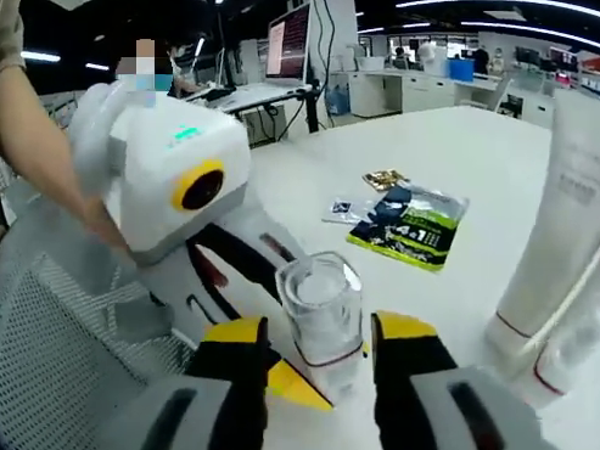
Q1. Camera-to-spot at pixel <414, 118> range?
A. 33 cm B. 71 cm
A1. B. 71 cm

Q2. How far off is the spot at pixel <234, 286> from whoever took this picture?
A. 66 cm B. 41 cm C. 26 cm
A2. C. 26 cm

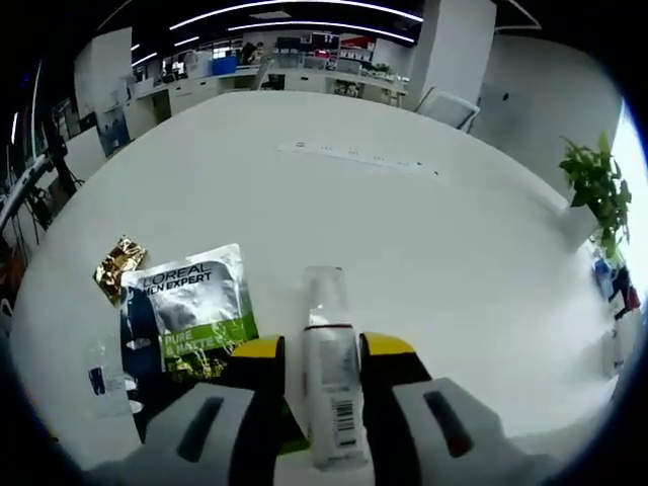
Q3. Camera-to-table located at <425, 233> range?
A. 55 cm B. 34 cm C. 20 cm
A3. C. 20 cm

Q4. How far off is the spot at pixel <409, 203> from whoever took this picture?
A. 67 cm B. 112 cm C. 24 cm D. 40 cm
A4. C. 24 cm

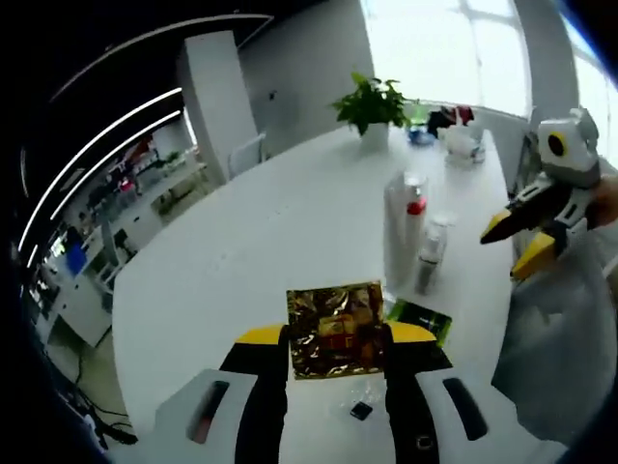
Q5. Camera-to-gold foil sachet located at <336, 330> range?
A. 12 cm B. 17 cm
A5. A. 12 cm

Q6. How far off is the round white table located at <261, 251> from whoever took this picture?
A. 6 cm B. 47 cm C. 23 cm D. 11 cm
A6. B. 47 cm

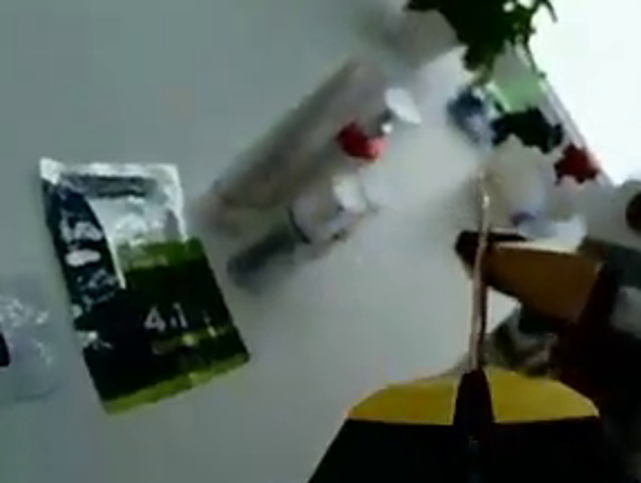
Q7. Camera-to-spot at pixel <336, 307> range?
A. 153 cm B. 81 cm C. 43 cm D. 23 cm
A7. C. 43 cm

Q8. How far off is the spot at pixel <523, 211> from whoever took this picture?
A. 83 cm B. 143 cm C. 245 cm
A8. A. 83 cm

